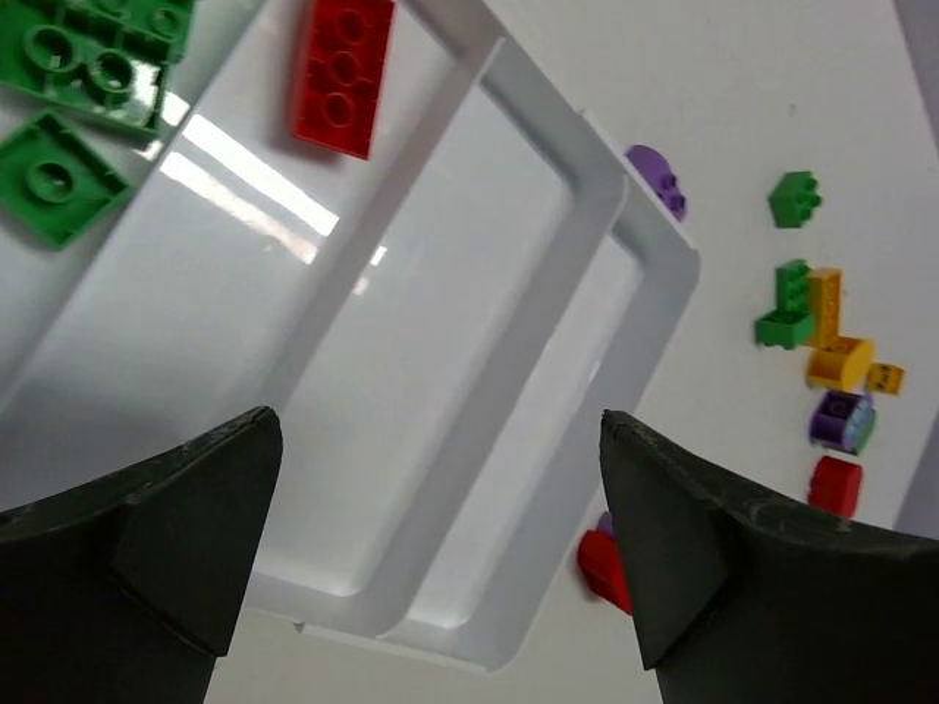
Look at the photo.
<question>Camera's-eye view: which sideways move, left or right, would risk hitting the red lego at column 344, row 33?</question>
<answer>left</answer>
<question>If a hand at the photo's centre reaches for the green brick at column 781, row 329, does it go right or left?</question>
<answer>right</answer>
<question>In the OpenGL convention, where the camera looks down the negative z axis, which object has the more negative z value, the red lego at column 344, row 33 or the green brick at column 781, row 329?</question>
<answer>the green brick</answer>
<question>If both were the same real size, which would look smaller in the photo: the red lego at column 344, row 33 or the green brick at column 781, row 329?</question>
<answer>the green brick</answer>
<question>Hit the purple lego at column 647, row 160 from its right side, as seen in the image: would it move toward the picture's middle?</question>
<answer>yes</answer>
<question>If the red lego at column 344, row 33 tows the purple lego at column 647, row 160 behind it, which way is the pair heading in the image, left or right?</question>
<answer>left</answer>
